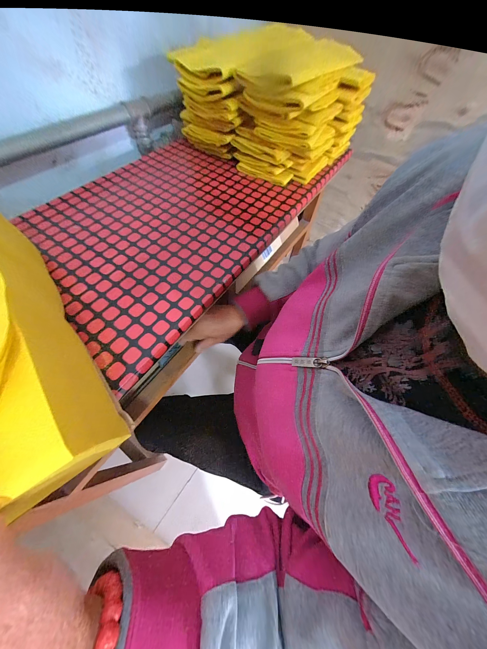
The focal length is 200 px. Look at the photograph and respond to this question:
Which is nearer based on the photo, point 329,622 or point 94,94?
point 329,622

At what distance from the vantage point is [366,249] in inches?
8.55

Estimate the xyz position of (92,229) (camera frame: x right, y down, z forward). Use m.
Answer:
(-0.281, -0.177, 0.382)

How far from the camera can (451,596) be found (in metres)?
0.098

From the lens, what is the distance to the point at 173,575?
15.6cm

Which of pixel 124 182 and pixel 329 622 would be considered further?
pixel 124 182

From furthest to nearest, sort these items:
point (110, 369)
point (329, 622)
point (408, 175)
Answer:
point (110, 369)
point (408, 175)
point (329, 622)

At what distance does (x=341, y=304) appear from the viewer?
0.215 m

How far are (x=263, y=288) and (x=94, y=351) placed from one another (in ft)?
0.919

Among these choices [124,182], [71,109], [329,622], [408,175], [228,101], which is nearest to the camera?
[329,622]

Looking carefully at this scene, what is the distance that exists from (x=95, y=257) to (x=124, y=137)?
43.8cm

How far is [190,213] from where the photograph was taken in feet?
1.352

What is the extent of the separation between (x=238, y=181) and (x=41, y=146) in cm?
45.0

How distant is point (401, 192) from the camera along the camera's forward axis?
0.205 meters

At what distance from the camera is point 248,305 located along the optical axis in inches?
14.97

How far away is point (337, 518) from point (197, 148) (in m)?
0.716

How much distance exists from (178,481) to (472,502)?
103.2 cm

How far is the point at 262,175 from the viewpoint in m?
0.474

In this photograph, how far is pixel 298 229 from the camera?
66.3cm

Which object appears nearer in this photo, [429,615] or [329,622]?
[429,615]

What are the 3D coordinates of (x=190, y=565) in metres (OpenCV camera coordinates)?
(-0.044, 0.198, 0.168)

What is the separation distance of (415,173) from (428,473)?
0.846 ft

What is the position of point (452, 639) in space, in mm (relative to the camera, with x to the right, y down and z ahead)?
(92, 139, 90)
